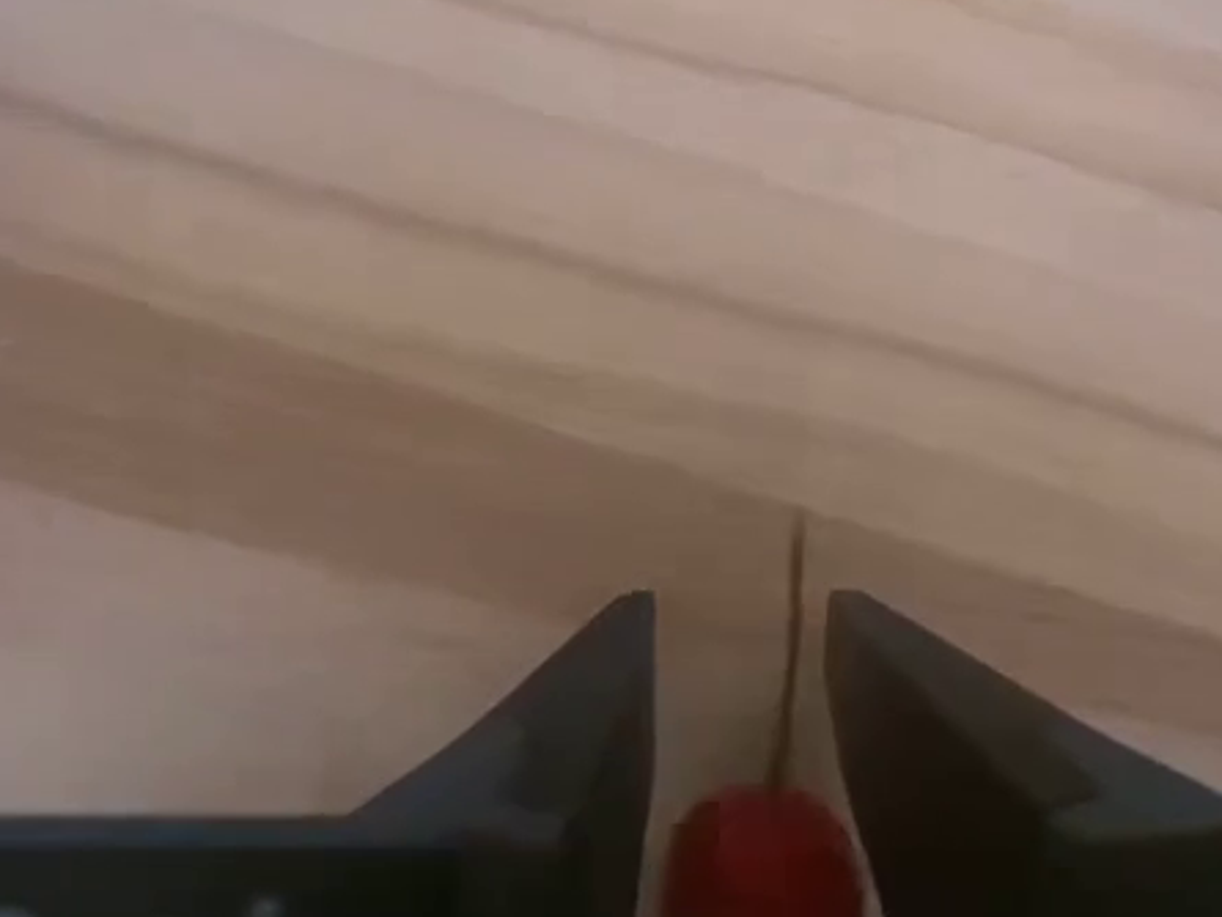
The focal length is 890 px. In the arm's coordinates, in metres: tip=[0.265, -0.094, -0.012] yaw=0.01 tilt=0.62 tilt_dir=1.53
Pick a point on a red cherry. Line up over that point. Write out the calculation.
Red cherry: pixel (745, 868)
Spot straight below the gripper: (749, 619)
Error right in the image: about -0.002 m
Error up in the image: about -0.028 m
Image right, in the arm's axes = (cos(yaw), sin(yaw)) = (cos(0.01), sin(0.01)) = (1.000, 0.010)
Image up, in the arm's axes = (-sin(yaw), cos(yaw)) = (-0.010, 1.000)
Move = error right * image right + error up * image up = -0.002 * (1.000, 0.010) + (-0.028) * (-0.010, 1.000) = (-0.002, -0.028) m
New position = tip + move = (0.265, -0.094) + (-0.002, -0.028) = (0.263, -0.122) m
Distance to move = sqrt((-0.002)^2 + (-0.028)^2) = 0.028 m
Lined up before moving (within 0.02 m)? 0.028 >= 0.02, so no
